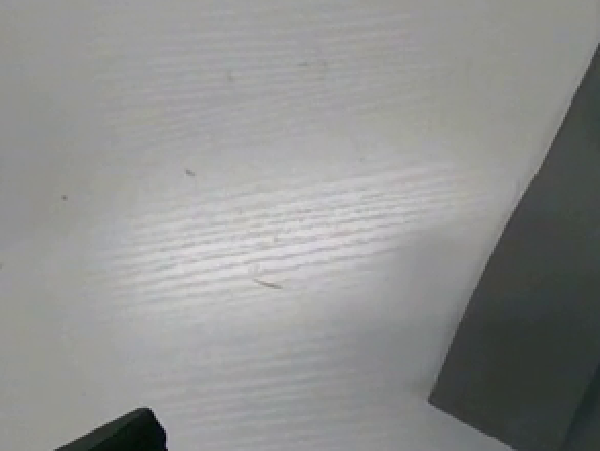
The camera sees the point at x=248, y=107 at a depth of 0.356m.
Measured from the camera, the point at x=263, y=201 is 0.354m away.
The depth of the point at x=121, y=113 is 0.363m.
